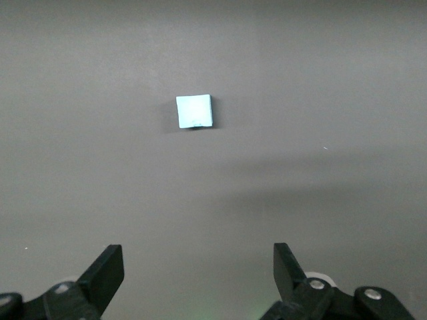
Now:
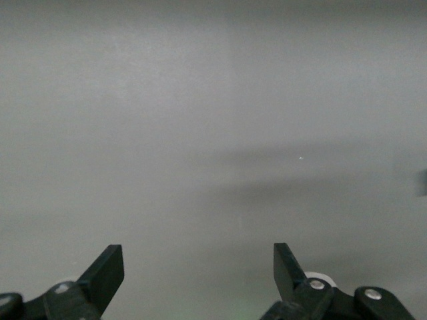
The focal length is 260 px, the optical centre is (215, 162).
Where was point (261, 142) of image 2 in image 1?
[287, 132]
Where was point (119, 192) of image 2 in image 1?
[147, 178]
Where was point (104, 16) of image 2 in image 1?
[140, 9]
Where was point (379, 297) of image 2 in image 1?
on the gripper
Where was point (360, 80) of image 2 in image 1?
[388, 71]
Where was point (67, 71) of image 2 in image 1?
[104, 62]
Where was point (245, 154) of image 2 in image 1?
[271, 143]
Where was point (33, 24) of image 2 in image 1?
[76, 18]
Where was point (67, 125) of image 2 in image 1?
[102, 113]
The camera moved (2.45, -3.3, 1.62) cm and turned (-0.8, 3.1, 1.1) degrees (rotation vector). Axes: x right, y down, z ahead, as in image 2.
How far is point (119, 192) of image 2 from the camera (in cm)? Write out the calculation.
Match in image 1: (147, 178)
Lens distortion: small
Without the rotation = (147, 178) rotated by (0.8, -3.1, -1.1) degrees = (132, 176)
Disparity in y = 176 - 192 = -16 px
Pixels from centre = 176 - 162 = 14 px
Depth = (focal length * move down - pixels from centre * move ahead) / disparity = (260 * (-3.3) - 14 * 1.62) / (-16) = (-858 - 22.68) / (-16) = -880.68 / (-16) = 55.0 cm
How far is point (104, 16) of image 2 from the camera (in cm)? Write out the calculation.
Match in image 1: (140, 9)
Lens distortion: small
Without the rotation = (140, 9) rotated by (0.8, -3.1, -1.1) degrees = (121, 3)
Disparity in x = 121 - 104 = 17 px
Pixels from centre = 121 - 215 = -94 px
Depth = (focal length * move right - pixels from centre * move ahead) / disparity = (260 * 2.45 - (-94) * 1.62) / 17 = (637 - (-152.28)) / 17 = 789.28 / 17 = 46.4 cm
